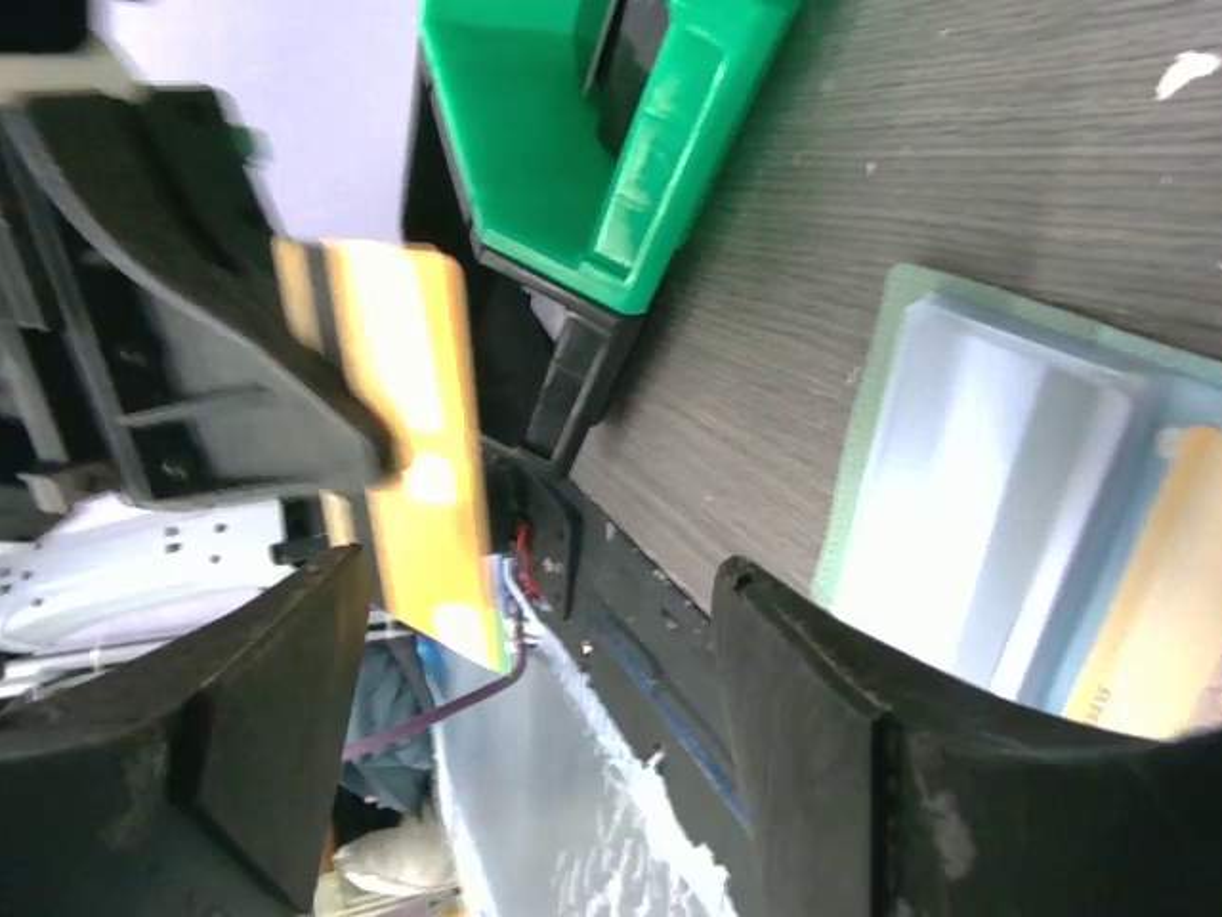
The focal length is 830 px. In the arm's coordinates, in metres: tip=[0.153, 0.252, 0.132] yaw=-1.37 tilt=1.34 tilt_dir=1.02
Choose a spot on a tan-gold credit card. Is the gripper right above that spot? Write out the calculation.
Tan-gold credit card: at (375, 300)
Where the gripper would land: (991, 528)
Error right in the image ≈ -0.034 m
Error up in the image ≈ 0.049 m
Image right, in the arm's axes = (cos(yaw), sin(yaw)) = (cos(-1.37), sin(-1.37)) = (0.199, -0.980)
Image up, in the arm's axes = (-sin(yaw), cos(yaw)) = (0.980, 0.199)
Move = error right × image right + error up × image up = -0.034 × (0.199, -0.980) + 0.049 × (0.980, 0.199) = (0.041, 0.043) m
Target = tip + move = (0.153, 0.252) + (0.041, 0.043) = (0.194, 0.295) m
Length of the move = √(0.041² + 0.043²) = 0.059 m
Lined up (within 0.02 m)? 0.059 ≥ 0.02, so no
